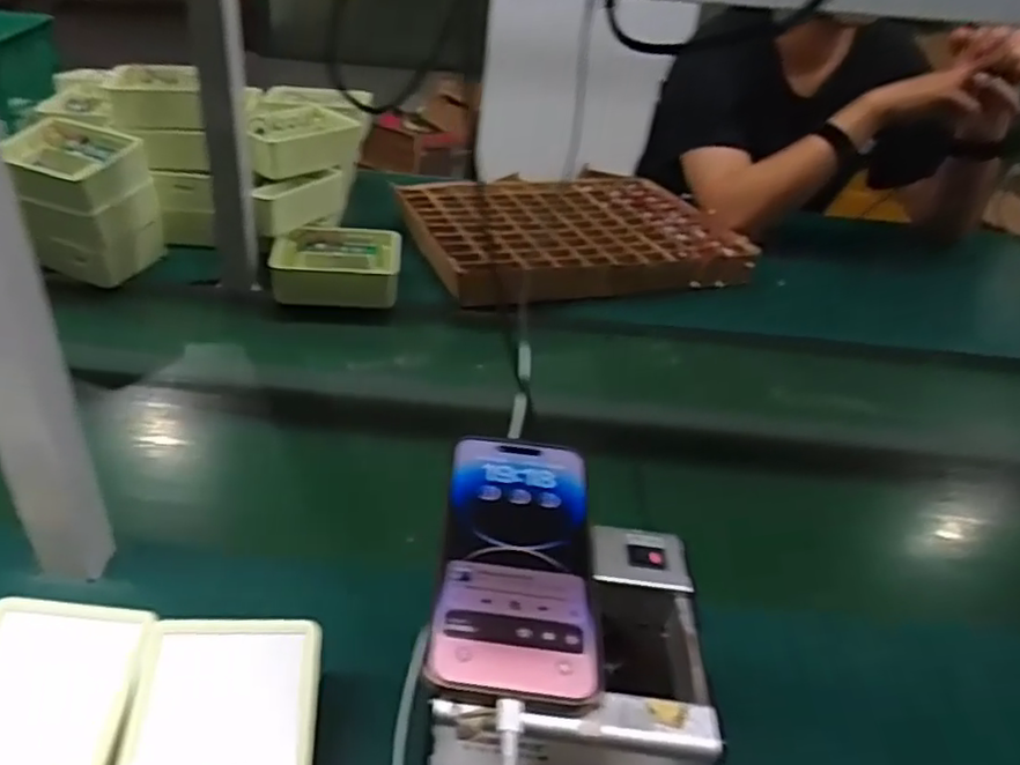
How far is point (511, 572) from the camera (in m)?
0.380
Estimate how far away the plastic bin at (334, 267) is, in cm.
90.7
